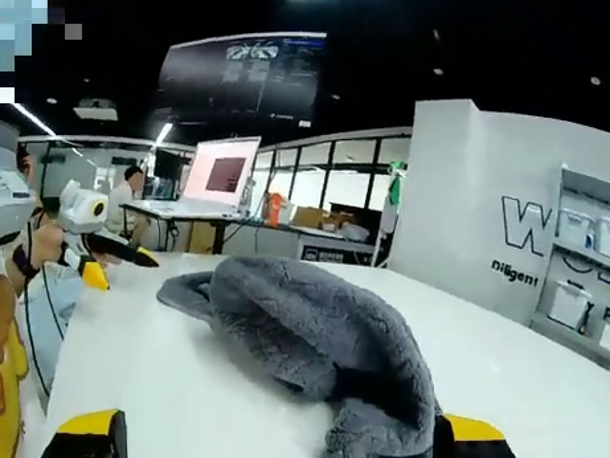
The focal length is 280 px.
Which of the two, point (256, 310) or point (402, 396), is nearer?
point (402, 396)

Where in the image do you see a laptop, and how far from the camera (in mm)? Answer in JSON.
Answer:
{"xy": [218, 172], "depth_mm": 877}

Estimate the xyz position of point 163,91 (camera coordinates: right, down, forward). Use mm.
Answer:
(-500, -541, 859)

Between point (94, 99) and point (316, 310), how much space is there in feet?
18.046

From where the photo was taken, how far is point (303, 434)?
18.1cm

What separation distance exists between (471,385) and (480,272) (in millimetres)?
2311

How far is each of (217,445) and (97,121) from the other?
6.420 m

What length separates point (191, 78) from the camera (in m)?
0.835

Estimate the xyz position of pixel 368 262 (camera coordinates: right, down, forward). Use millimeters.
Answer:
(666, 339, 2858)

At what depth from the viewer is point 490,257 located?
212.1cm

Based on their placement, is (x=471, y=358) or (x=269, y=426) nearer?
(x=269, y=426)

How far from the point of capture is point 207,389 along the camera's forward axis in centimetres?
21.4

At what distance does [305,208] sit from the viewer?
10.704 feet

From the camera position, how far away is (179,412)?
6.81 inches

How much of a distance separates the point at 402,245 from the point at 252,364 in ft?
8.834

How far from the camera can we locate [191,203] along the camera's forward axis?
910 millimetres

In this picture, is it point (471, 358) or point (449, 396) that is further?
point (471, 358)

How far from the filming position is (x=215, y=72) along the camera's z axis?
0.816 meters
